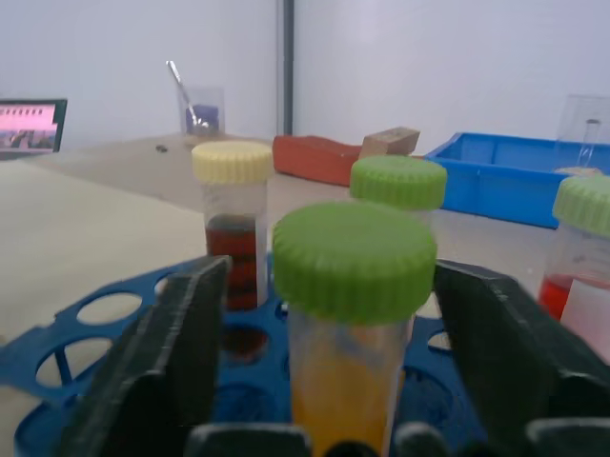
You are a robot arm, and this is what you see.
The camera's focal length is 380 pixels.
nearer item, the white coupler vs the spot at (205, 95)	Not in this picture
the spot at (575, 195) depth	0.118 m
green-capped orange tube visible	Yes
